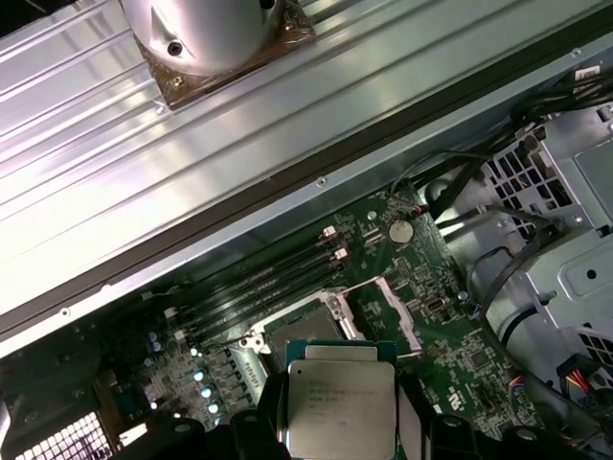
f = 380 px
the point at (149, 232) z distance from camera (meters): 0.351
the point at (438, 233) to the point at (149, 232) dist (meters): 0.259
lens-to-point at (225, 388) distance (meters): 0.320
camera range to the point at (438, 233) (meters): 0.324
